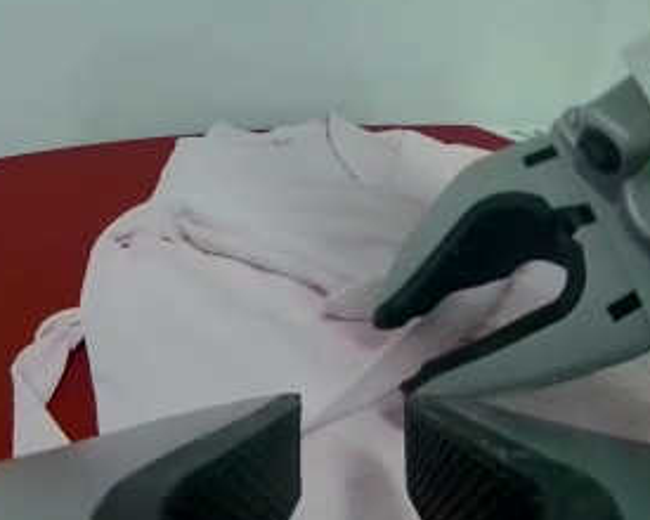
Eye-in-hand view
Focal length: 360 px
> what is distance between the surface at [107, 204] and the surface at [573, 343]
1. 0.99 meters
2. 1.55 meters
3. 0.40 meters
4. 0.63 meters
3
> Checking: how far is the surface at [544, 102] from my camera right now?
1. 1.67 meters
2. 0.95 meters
2
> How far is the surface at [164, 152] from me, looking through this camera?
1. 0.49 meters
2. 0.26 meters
1
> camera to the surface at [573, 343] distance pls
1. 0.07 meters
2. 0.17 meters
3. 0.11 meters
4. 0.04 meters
3
